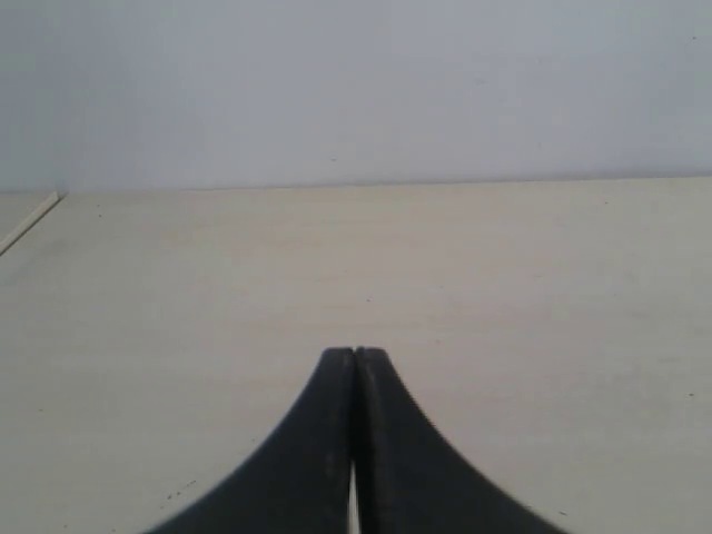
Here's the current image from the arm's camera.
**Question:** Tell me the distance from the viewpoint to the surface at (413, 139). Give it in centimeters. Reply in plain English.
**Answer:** Relative to the camera, the surface at (413, 139) sits at a depth of 67.3 centimeters.

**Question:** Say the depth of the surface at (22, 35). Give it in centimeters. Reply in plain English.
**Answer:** In this image, the depth of the surface at (22, 35) is roughly 60.3 centimeters.

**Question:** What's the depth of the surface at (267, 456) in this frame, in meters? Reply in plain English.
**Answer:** The depth of the surface at (267, 456) is 0.075 meters.

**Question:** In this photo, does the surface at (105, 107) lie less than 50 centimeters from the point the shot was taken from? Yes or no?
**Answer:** No

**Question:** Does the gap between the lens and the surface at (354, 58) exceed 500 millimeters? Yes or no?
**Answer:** Yes

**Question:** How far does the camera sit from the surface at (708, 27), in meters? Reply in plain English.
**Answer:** The range from the camera to the surface at (708, 27) is 0.594 meters.

